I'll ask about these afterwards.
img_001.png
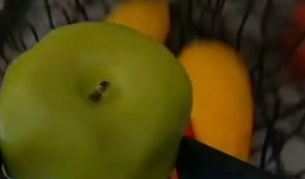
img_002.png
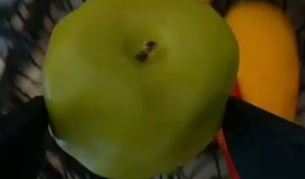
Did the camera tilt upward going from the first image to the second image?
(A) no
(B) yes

(A) no

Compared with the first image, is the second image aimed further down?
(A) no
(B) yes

(B) yes

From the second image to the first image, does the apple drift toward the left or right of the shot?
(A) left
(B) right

(A) left

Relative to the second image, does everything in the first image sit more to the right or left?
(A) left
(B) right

(A) left

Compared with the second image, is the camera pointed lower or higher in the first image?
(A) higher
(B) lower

(A) higher

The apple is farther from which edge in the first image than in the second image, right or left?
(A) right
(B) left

(A) right

